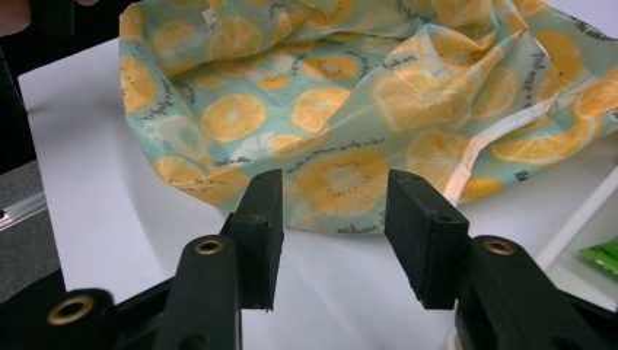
(1) I'd like the distance from the camera to the spot at pixel (x=38, y=18). Use centimeters. Round it. Number only.
Solution: 25
(2) From the camera's viewpoint, is the spot at pixel (x=25, y=226) closer in than the spot at pixel (x=353, y=72)? (Y/N)
Solution: N
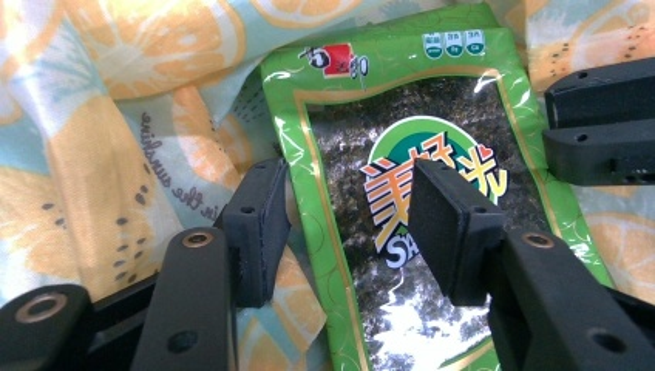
(3) I'd like the distance from the camera to the spot at pixel (x=325, y=246). Use centimeters. Round it. Number only.
Solution: 10
(4) From the camera's viewpoint, is the spot at pixel (x=563, y=314) closer in than the spot at pixel (x=340, y=155)? (Y/N)
Solution: Y
